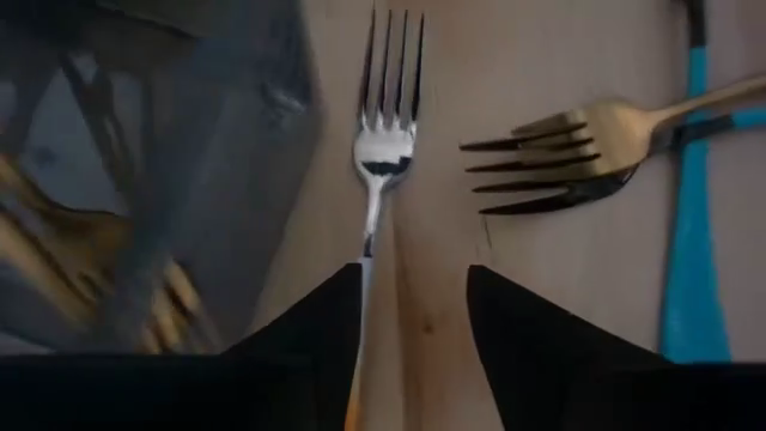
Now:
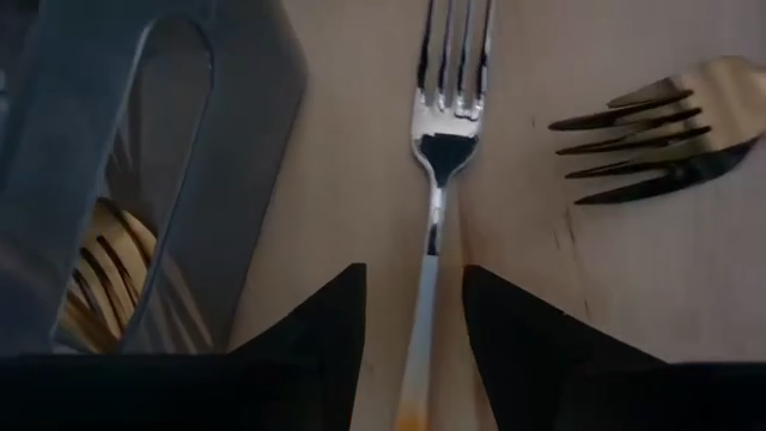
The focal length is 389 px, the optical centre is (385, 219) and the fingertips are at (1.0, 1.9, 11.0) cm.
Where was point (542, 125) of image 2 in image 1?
[463, 147]
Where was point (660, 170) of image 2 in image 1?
[559, 188]
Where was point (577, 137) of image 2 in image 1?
[488, 157]
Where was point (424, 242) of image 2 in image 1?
[362, 246]
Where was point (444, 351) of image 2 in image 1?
[376, 350]
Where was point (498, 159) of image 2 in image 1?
[429, 177]
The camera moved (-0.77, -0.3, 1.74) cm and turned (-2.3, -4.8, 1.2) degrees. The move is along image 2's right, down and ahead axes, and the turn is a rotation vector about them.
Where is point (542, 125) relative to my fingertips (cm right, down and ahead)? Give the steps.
Same point in image 1: (463, 147)
Lens distortion: small
Corrected for the turn = (463, 147) rotated by (2.3, 4.8, -1.2) degrees = (497, 127)
Shift in x = 497 - 542 = -45 px
Pixels from centre = 497 - 385 = 112 px
Depth = (focal length · move right - pixels from centre · move ahead) / shift = (389 · (-0.77) - 112 · 1.74) / (-45) = (-299.53 - 194.88) / (-45) = -494.41 / (-45) = 11.0 cm
Right of the camera = (x - centre x) · depth / focal length = (542 - 385) · 11.0 / 389 = 4.4 cm
Down from the camera = (y - centre y) · depth / focal length = (125 - 219) · 11.0 / 389 = -2.7 cm
From the fingertips = (right, down, depth) - fingertips = (4.4, -2.7, 11.0) - (1.0, 1.9, 11.0) = (3.4, -4.6, 0.0) cm
Between the fingers? no
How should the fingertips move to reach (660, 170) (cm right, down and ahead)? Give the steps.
Same point in image 1: (559, 188)
Lens distortion: small
Corrected for the turn = (559, 188) rotated by (2.3, 4.8, -1.2) degrees = (600, 166)
Shift in x = 600 - 660 = -60 px
Pixels from centre = 600 - 385 = 215 px
Depth = (focal length · move right - pixels from centre · move ahead) / shift = (389 · (-0.77) - 215 · 1.74) / (-60) = (-299.53 - 374.1) / (-60) = -673.63 / (-60) = 11.2 cm
Right of the camera = (x - centre x) · depth / focal length = (660 - 385) · 11.2 / 389 = 7.9 cm
Down from the camera = (y - centre y) · depth / focal length = (170 - 219) · 11.2 / 389 = -1.4 cm
From the fingertips = (right, down, depth) - fingertips = (7.9, -1.4, 11.2) - (1.0, 1.9, 11.0) = (6.9, -3.3, 0.2) cm
Between the fingers? no
